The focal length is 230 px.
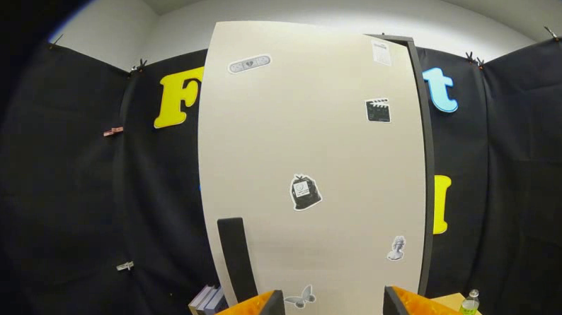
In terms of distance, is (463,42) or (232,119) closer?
(232,119)

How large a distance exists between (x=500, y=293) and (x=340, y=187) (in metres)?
1.093

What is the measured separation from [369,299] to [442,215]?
2.439 feet

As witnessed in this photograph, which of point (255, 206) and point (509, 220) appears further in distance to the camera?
point (509, 220)

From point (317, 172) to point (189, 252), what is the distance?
845 millimetres

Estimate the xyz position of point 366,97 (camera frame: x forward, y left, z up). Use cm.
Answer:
(32.2, -12.2, 10.7)

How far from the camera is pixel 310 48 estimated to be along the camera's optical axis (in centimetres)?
31.5

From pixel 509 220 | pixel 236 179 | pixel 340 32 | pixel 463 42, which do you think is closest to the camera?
pixel 236 179

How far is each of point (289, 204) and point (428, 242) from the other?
10.38 inches

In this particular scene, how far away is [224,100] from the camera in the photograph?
11.19 inches

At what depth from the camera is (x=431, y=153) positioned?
33.0cm

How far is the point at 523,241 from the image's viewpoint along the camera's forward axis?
0.480 meters

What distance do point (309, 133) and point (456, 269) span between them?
3.571 ft

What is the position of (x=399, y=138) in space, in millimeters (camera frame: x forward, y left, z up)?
(324, -179, 39)

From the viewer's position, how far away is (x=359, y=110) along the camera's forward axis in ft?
1.039

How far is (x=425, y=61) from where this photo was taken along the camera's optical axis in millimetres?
864

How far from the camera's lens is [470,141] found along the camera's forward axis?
794 millimetres

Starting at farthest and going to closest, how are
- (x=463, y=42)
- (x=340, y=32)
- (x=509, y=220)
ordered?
(x=463, y=42)
(x=509, y=220)
(x=340, y=32)

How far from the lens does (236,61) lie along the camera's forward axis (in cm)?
29.2

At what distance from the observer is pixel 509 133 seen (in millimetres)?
641

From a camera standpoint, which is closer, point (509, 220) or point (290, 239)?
point (290, 239)

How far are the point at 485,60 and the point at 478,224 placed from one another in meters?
1.056

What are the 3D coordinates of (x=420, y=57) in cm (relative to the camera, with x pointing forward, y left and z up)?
(87.1, -60.9, 58.9)
